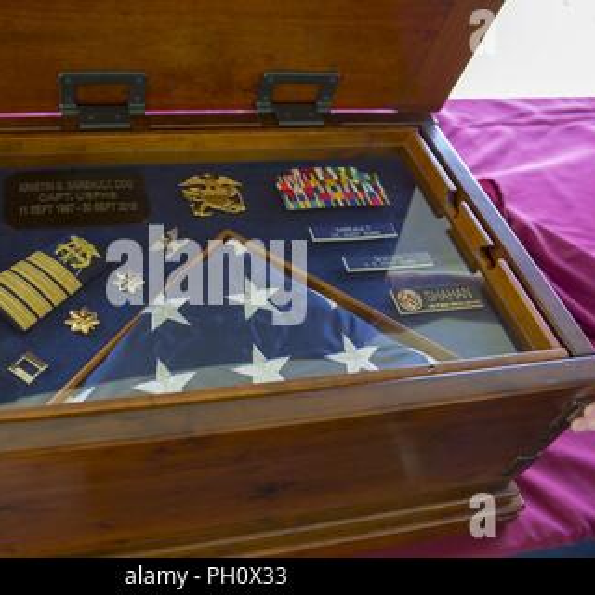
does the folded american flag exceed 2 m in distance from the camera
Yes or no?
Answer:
No.
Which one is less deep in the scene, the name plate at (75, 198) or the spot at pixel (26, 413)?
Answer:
spot at pixel (26, 413)
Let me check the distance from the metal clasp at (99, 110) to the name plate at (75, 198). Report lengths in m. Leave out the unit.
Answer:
0.083
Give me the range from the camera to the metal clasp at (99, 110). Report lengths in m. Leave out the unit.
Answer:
0.926
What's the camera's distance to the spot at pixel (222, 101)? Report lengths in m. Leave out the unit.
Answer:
0.947
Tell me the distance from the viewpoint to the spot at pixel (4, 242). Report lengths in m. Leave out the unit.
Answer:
0.888
